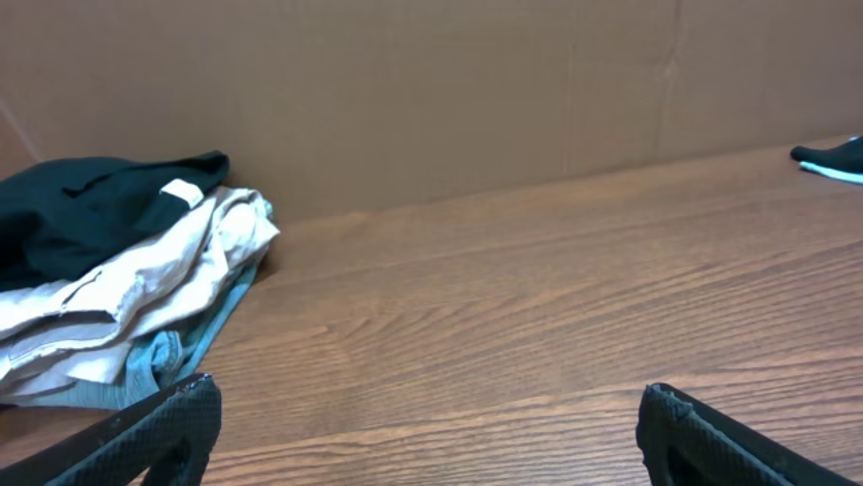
Distance from the claw tips to the black garment at (85,207) is estimated at 15 inches.
The distance between the camera and the white garment at (157,284) comes out to 14 inches.
Relative to the jaws, the side-to-side position of the white garment at (157,284) is 9 inches left.
